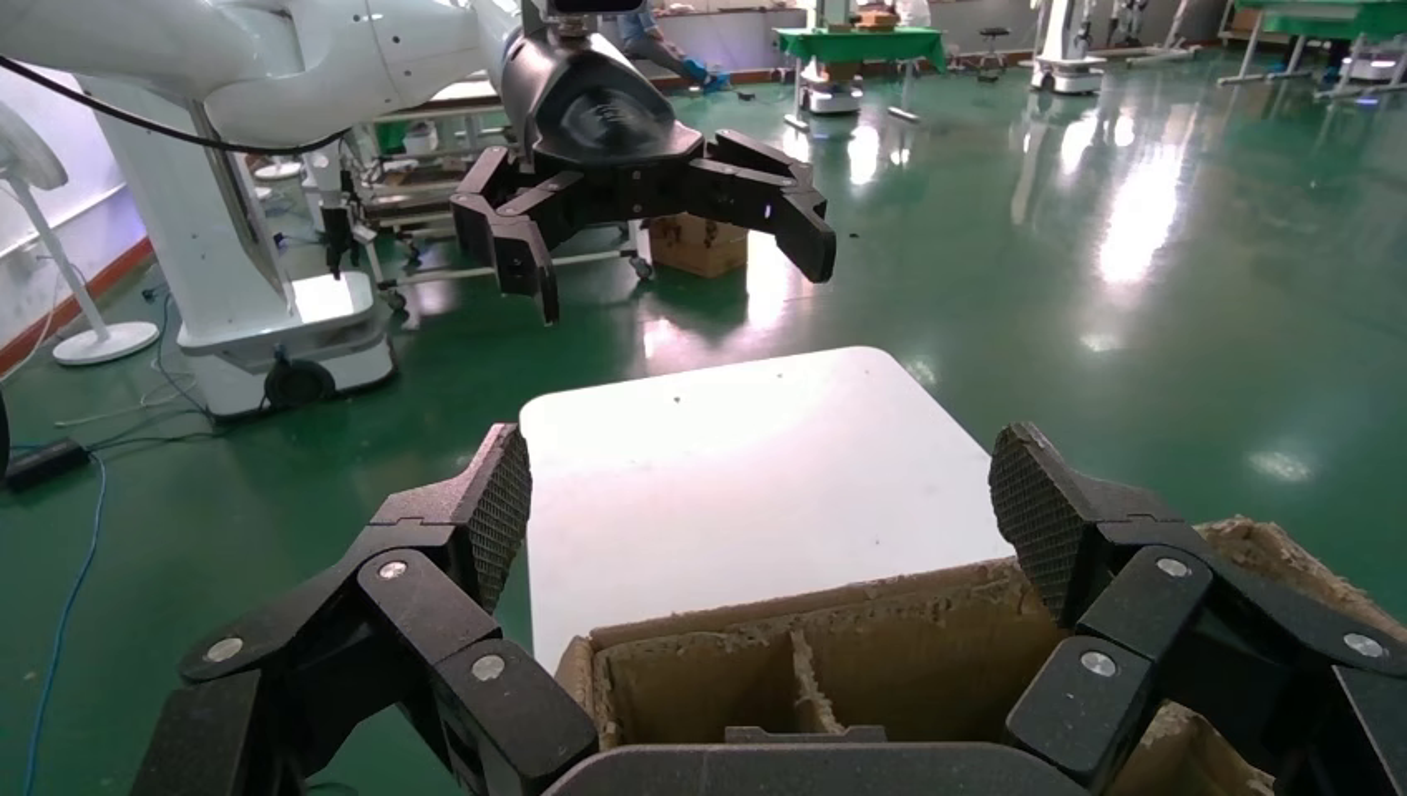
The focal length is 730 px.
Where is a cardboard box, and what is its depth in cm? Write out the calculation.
Location: (701, 247)
Opposite edges: (650, 235), (746, 257)
Span in pixels = √((746 − 650)² + (257 − 235)²) = 98 px
Real span ≈ 42.8 cm
Depth = focal length × real span ÷ span in pixels = 730 × 42.8 ÷ 98 = 318.8 cm
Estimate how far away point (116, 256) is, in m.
3.279
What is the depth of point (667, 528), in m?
0.833
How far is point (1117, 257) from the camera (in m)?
3.213
